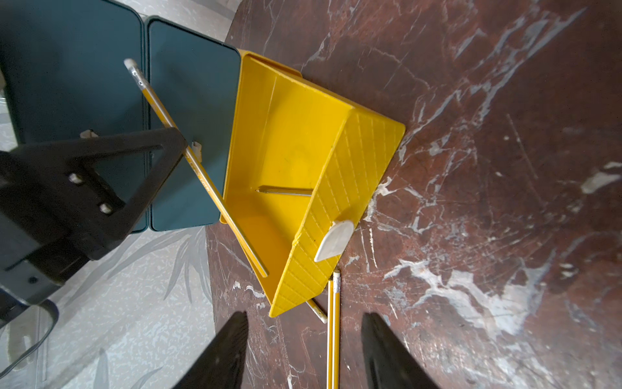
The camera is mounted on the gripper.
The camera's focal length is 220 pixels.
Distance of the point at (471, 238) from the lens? 13.6 centimetres
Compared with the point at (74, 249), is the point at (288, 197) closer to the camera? No
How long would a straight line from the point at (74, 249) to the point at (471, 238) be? 23.9 centimetres
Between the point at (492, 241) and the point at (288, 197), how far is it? 20.5 centimetres
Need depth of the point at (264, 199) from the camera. 32.9 centimetres
